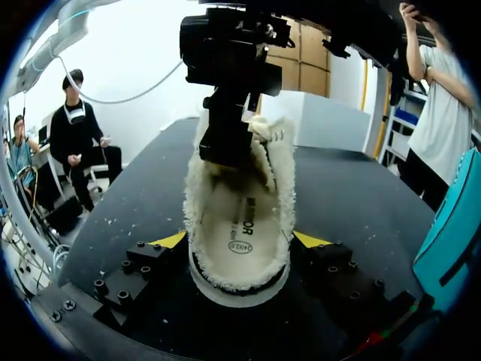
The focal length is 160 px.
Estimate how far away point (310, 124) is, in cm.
36.5
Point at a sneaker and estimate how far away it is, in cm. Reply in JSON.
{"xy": [237, 210], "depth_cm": 13.1}
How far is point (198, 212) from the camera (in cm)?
9.7
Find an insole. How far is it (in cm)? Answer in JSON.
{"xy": [241, 229], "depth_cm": 11.9}
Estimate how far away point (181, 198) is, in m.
0.184
